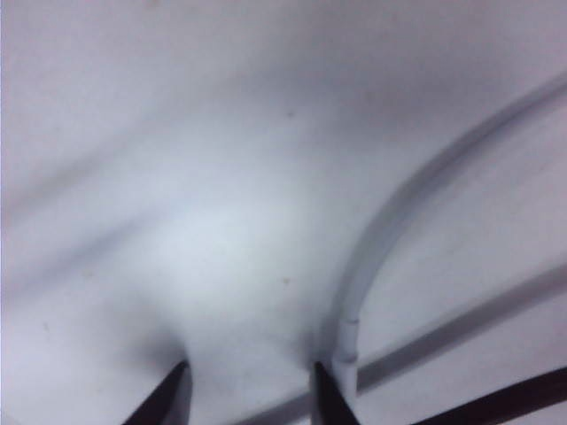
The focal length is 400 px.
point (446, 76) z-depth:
86 millimetres
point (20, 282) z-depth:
89 millimetres
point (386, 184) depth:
93 millimetres
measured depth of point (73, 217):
85 millimetres
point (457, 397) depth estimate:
119 millimetres
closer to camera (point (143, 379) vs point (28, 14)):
point (28, 14)
